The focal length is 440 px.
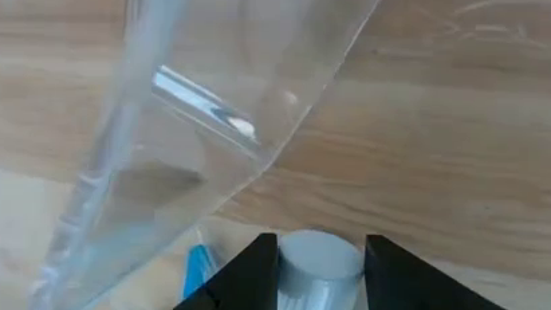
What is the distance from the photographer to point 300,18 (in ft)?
0.351

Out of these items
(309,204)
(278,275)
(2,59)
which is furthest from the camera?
(2,59)

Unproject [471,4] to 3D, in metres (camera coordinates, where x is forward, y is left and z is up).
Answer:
(0.093, -0.041, 0.032)

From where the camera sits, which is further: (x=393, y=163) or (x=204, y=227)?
(x=204, y=227)

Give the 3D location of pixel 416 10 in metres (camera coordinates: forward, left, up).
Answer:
(0.097, -0.031, 0.032)

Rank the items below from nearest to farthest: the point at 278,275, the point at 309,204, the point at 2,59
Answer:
the point at 278,275, the point at 309,204, the point at 2,59

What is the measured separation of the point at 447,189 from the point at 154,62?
8.6 cm

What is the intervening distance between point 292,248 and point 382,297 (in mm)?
27

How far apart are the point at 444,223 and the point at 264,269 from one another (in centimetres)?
5.0

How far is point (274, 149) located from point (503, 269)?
0.065 metres

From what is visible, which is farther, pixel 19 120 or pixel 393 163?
pixel 19 120

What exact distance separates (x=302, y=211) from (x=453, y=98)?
4.9cm

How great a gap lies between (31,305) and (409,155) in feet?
0.543

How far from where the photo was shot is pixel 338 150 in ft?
0.368

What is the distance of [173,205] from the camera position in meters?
0.135

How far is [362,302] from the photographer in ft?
0.397

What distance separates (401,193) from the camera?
0.109 m

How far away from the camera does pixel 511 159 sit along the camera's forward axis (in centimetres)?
9.7

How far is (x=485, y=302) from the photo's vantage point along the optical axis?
68 millimetres

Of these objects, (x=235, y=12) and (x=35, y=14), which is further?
(x=35, y=14)

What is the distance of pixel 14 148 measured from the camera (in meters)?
0.157

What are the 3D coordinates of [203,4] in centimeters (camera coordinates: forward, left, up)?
(11.6, 1.9, 3.9)

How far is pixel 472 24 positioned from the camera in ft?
0.308
